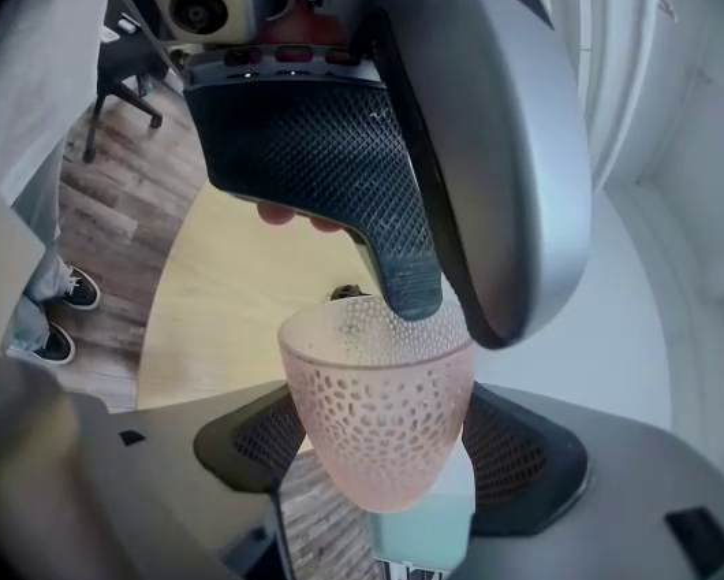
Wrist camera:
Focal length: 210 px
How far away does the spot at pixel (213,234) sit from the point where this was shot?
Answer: 26.8 cm.
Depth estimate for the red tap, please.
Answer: Can't see any red tap.
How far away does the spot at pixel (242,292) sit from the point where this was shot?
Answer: 29.9 cm.
